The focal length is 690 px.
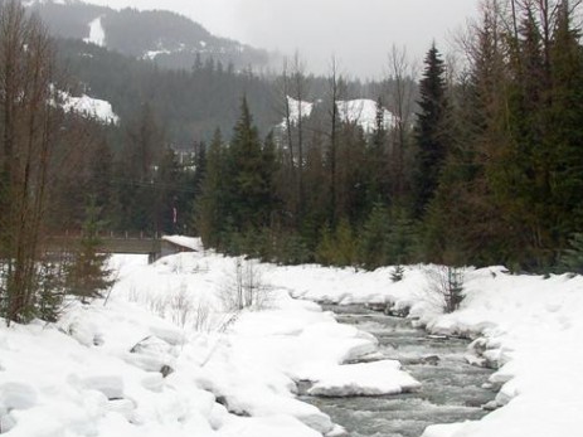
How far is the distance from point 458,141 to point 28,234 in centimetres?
2600

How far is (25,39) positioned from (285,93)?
4756cm

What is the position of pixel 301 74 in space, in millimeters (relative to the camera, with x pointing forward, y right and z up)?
(55530, 656, 11511)

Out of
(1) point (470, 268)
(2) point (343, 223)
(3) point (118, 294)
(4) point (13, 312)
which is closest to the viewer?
(4) point (13, 312)

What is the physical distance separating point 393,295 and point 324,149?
97.2 feet

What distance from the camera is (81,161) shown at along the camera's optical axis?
1322 centimetres

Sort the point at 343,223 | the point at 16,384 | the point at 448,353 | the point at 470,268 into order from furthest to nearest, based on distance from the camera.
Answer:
the point at 343,223, the point at 470,268, the point at 448,353, the point at 16,384

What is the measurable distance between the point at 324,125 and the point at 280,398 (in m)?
57.5

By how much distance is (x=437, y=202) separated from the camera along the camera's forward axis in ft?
116

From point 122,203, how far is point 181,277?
128 ft

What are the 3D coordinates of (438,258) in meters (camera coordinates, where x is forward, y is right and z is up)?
(32.46, 6.63, -1.84)

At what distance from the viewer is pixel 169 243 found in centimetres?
5961

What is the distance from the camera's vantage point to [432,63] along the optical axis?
146 feet

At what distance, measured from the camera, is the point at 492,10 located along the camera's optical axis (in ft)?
113

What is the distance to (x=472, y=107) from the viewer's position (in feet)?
112

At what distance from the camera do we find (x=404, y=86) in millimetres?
61114

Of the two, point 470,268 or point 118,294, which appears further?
point 470,268

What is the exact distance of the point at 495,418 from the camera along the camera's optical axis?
452 inches

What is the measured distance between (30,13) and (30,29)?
2218mm

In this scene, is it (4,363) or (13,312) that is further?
(13,312)

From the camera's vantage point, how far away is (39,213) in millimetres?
12197

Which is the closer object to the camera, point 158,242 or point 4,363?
point 4,363

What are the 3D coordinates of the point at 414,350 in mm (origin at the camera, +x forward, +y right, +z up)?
(19745, 3382, -3695)
